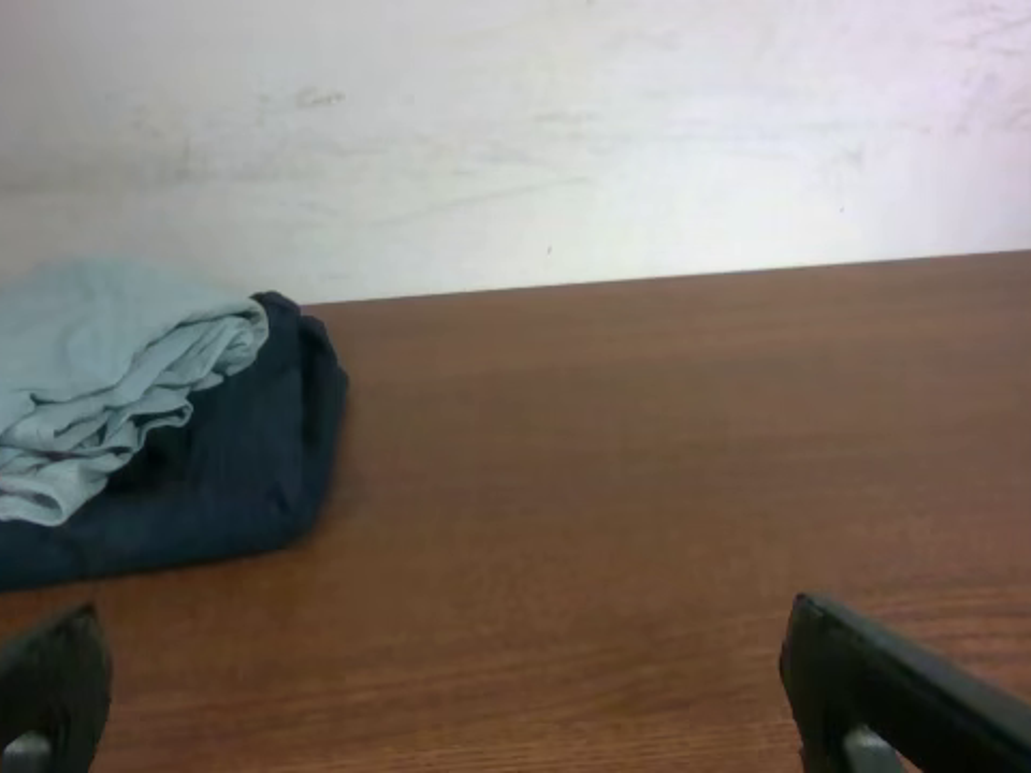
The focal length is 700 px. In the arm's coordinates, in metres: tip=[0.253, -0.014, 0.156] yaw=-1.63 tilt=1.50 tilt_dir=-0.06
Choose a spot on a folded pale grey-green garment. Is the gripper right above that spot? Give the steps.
Folded pale grey-green garment: at (41, 376)
Where the gripper would land: below the picture
Offset right in the picture: about -0.202 m
Offset up in the picture: about 0.227 m
Picture right, in the arm's axes = (cos(yaw), sin(yaw)) = (cos(-1.63), sin(-1.63)) = (-0.059, -0.998)
Picture up, in the arm's axes = (-sin(yaw), cos(yaw)) = (0.998, -0.059)
Move = offset right * picture right + offset up * picture up = -0.202 * (-0.059, -0.998) + 0.227 * (0.998, -0.059) = (0.238, 0.188) m
New position = tip + move = (0.253, -0.014) + (0.238, 0.188) = (0.491, 0.174) m
Distance to move = sqrt(0.238^2 + 0.188^2) = 0.303 m
Lined up (within 0.02 m)? 0.303 >= 0.02, so no
